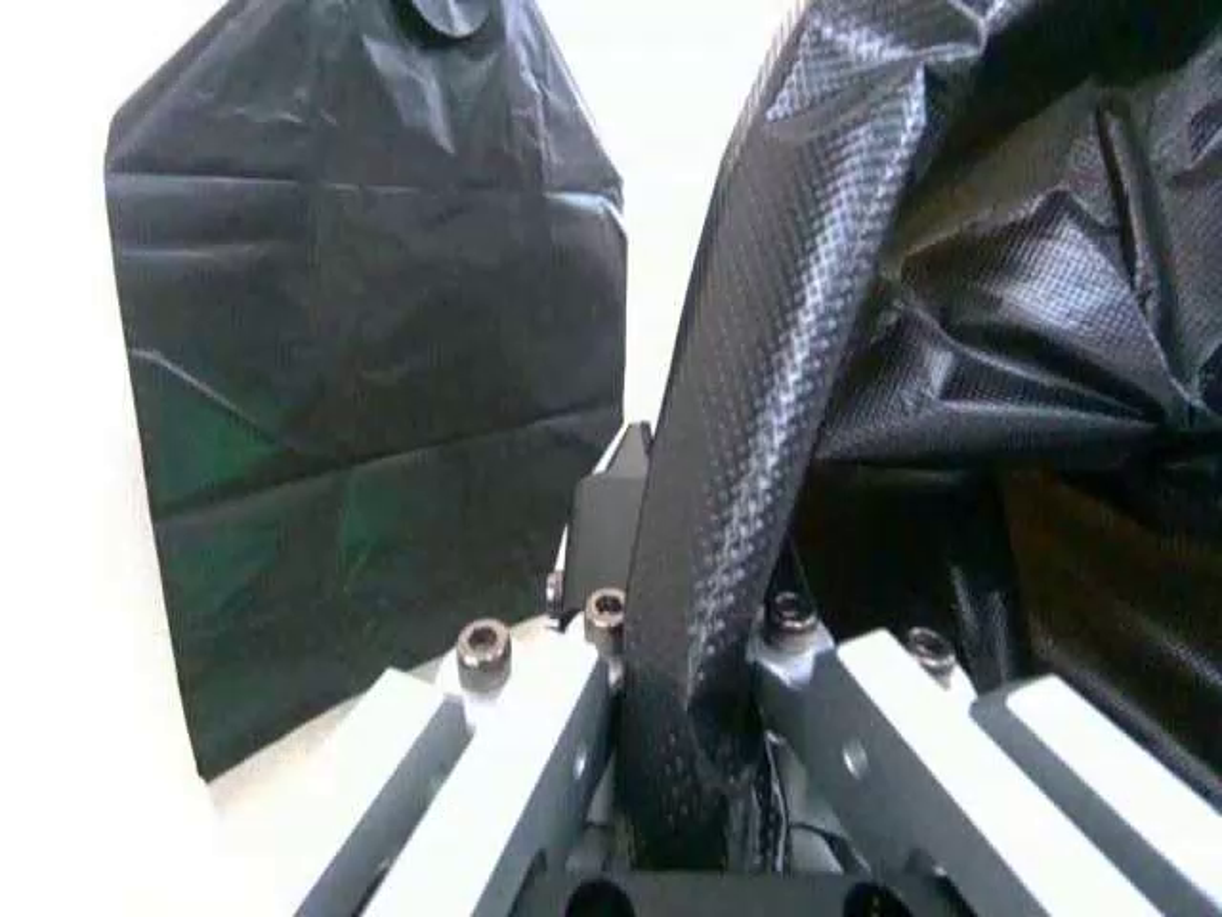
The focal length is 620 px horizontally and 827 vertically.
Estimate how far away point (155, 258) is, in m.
0.270
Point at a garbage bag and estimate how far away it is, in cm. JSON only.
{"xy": [363, 191], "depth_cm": 31.8}
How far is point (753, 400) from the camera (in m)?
0.085
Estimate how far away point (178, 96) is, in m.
0.266
